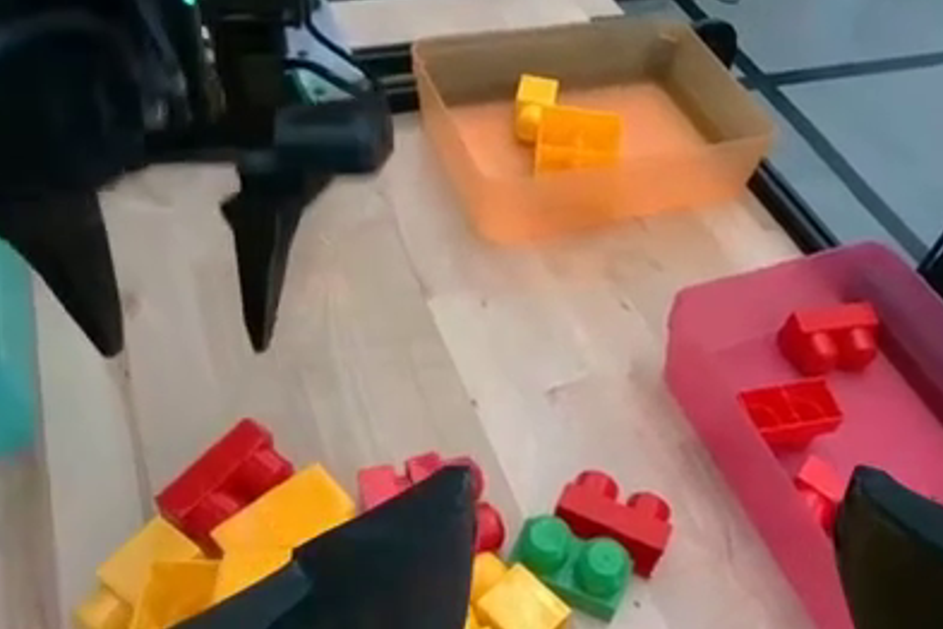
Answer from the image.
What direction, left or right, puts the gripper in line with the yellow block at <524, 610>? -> Measured against the claw, the yellow block at <524, 610> lies left.
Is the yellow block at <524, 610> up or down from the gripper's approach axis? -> In gripper coordinates, the vertical direction toward the yellow block at <524, 610> is down.
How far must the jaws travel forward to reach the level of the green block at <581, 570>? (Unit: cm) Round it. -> The along-axis distance from the fingertips to the green block at <581, 570> works out to 24cm.
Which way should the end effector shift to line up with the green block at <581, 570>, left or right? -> In the photo, the green block at <581, 570> is found to the left of the gripper.
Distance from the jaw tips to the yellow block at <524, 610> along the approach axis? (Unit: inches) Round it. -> The gripper's remaining advance to be level with the yellow block at <524, 610> is 9in.
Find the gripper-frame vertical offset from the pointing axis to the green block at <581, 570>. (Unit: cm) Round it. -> For the arm to point straight at the green block at <581, 570>, its up/down shift in the gripper's frame is 19cm down.
